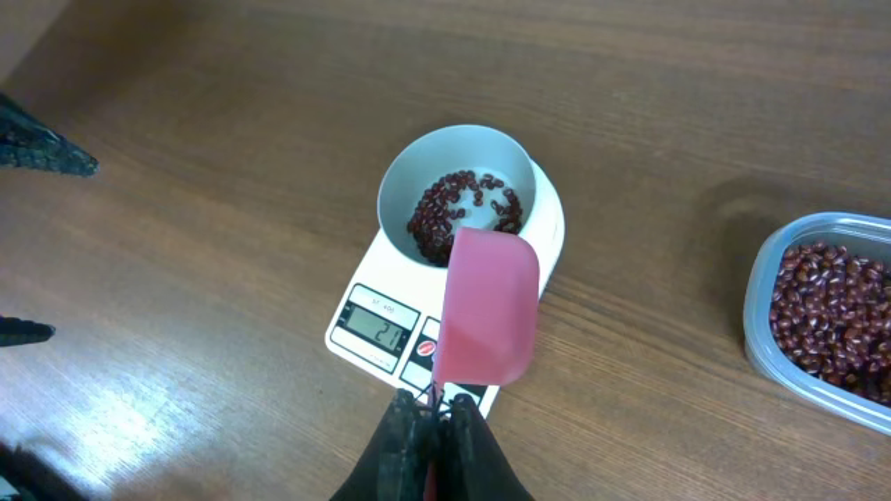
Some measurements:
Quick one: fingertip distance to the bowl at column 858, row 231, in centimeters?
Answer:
The bowl at column 858, row 231 is 31.2cm away.
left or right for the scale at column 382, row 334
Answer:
My answer: left.
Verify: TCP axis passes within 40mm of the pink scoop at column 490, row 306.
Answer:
yes
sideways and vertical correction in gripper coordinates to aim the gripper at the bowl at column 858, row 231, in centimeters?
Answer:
Go 25.1cm right and 3.1cm down.
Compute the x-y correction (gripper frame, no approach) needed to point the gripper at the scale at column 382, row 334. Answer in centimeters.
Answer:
You'd move 5.1cm left and 15.0cm down.
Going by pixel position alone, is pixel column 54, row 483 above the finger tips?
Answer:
No.
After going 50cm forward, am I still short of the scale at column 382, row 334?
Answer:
no
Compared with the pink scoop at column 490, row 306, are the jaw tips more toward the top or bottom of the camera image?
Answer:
The jaw tips are closer to the bottom edge than the pink scoop at column 490, row 306.
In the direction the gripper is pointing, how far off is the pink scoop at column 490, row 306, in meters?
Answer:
Roughly 0.018m ahead of the tips.
